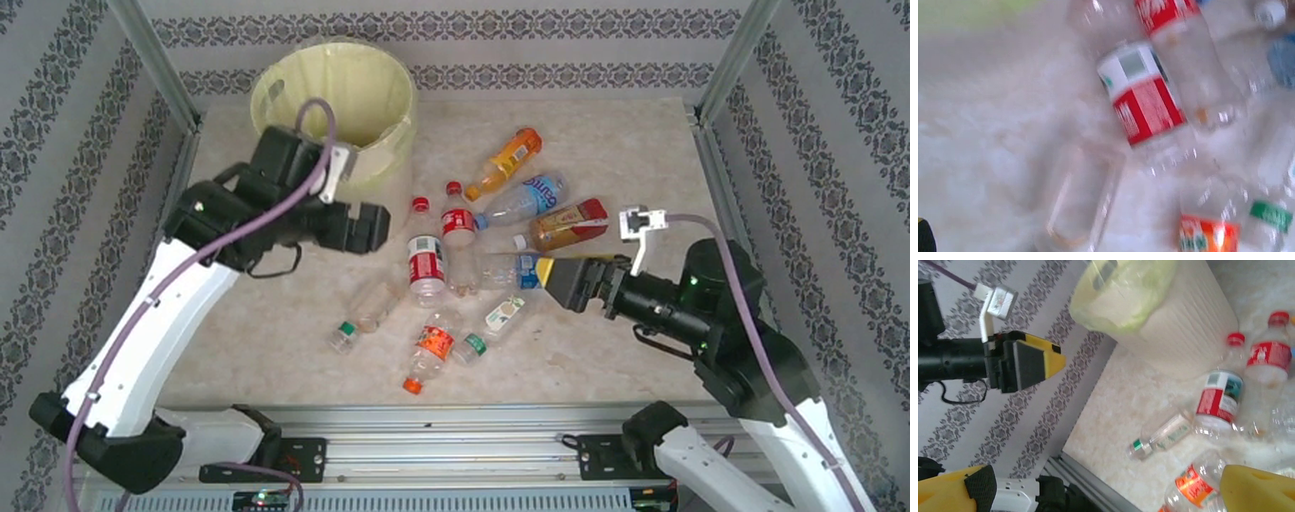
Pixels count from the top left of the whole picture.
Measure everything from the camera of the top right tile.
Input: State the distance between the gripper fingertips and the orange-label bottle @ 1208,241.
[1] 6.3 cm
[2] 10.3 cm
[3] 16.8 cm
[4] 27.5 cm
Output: 4
